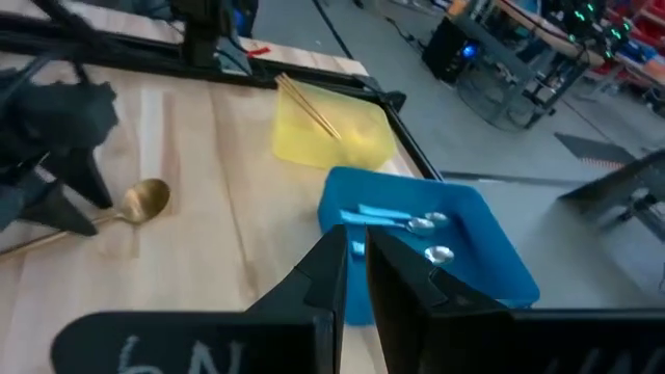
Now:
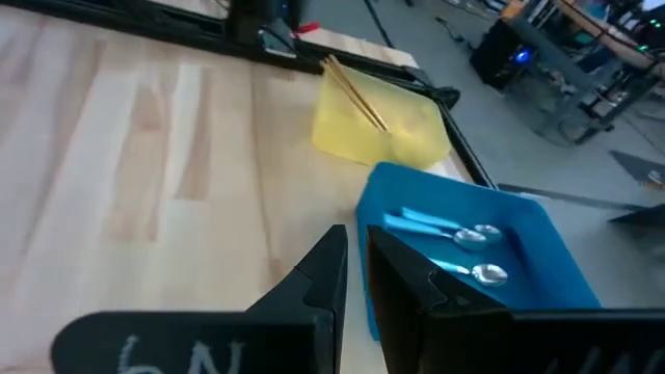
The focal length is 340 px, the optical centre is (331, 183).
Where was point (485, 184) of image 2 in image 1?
[432, 177]
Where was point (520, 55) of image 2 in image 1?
[466, 50]
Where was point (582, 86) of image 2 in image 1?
[523, 76]
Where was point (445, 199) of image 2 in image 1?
[395, 194]
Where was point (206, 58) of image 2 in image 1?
[166, 82]
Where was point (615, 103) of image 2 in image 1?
[554, 89]
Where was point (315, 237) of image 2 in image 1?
[283, 238]
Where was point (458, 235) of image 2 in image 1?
[410, 224]
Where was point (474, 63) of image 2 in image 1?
[425, 60]
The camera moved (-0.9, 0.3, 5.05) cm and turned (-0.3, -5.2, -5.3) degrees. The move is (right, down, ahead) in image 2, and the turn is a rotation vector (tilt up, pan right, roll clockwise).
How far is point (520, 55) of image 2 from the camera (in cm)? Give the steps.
In image 1: (466, 50)
Lens distortion: small
Corrected for the turn = (466, 50) rotated by (0.3, 5.2, 5.3) degrees = (516, 57)
Parallax in x = 516 - 520 = -4 px, too small to triangulate
Depth ≈ 309.8 cm
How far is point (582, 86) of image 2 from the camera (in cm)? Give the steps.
In image 1: (523, 76)
Lens distortion: small
Corrected for the turn = (523, 76) rotated by (0.3, 5.2, 5.3) degrees = (576, 88)
Parallax in x = 576 - 582 = -6 px, too small to triangulate
Depth ≈ 279.5 cm
